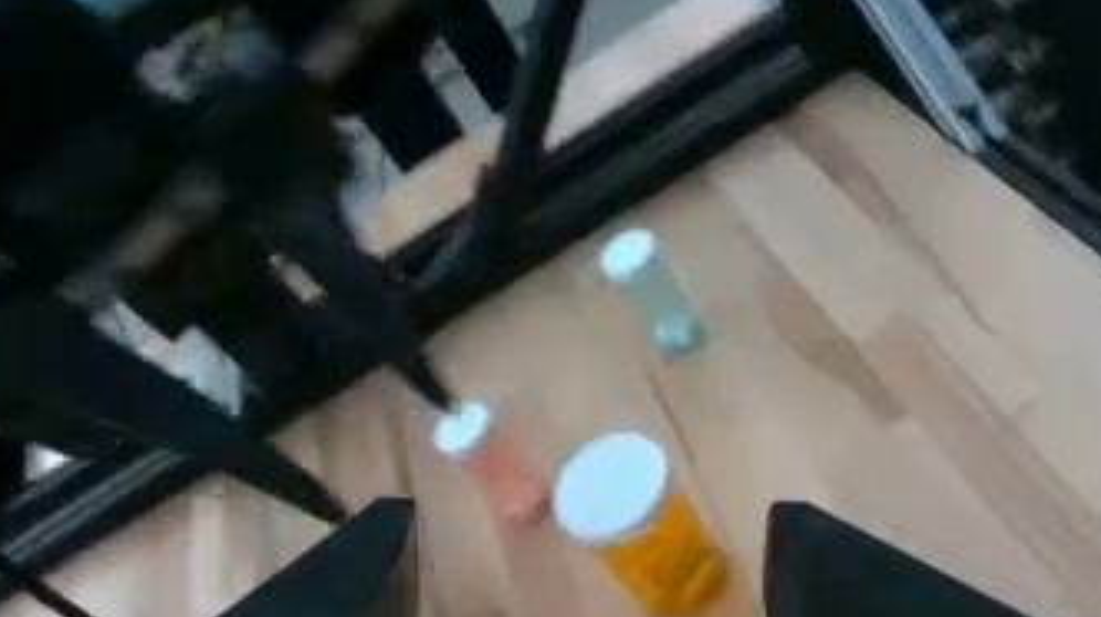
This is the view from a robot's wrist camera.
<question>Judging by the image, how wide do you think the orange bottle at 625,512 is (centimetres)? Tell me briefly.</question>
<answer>The estimated width of the orange bottle at 625,512 is 3.7 cm.</answer>
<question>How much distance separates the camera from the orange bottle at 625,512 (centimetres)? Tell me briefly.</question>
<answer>From where the picture was taken, the orange bottle at 625,512 is about 37.3 cm away.</answer>
